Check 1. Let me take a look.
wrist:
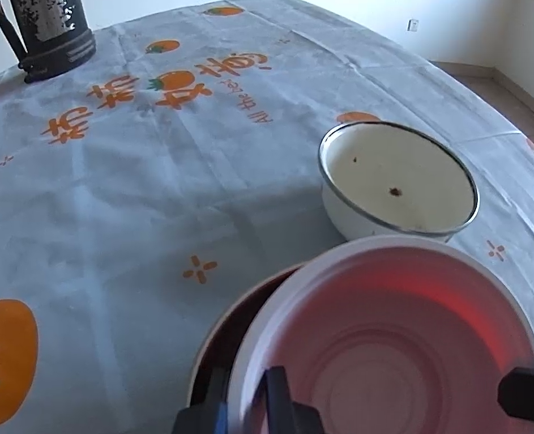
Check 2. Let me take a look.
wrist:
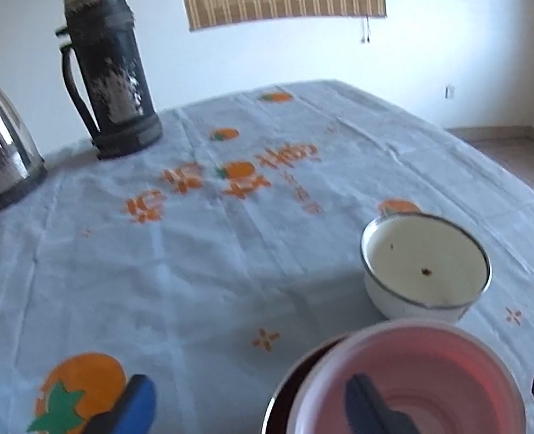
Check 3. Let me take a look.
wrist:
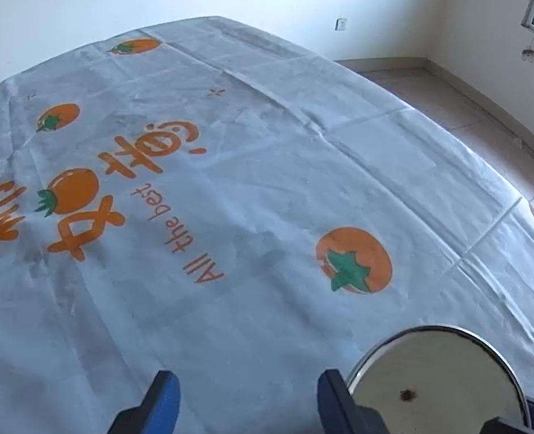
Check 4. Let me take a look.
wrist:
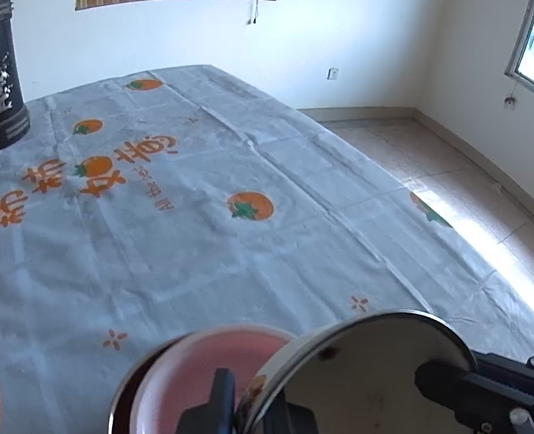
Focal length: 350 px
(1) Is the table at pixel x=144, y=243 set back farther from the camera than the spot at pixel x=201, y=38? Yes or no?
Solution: no
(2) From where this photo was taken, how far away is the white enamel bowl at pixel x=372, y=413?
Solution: around 12.8 cm
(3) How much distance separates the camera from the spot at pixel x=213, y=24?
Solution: around 181.3 cm
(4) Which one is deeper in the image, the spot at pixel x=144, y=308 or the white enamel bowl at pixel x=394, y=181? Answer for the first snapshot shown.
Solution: the white enamel bowl at pixel x=394, y=181
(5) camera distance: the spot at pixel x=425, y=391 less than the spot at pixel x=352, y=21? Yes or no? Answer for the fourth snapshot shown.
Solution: yes
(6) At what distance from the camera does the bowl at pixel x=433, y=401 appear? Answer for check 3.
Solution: around 14.5 cm
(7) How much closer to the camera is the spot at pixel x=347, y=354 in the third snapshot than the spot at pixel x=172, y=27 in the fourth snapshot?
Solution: 151.8 cm
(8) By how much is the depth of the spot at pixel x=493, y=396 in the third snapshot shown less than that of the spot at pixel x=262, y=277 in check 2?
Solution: 17.4 cm
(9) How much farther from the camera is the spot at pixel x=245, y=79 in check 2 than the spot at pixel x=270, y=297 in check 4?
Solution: 155.4 cm
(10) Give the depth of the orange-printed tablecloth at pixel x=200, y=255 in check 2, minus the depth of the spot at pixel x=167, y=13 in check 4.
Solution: -129.1 cm
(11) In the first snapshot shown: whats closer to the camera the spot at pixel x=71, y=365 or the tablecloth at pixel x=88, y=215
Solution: the spot at pixel x=71, y=365
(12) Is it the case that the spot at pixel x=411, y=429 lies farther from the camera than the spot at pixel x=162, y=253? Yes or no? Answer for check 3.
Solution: no
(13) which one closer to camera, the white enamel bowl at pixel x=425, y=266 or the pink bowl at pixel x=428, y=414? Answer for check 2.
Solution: the pink bowl
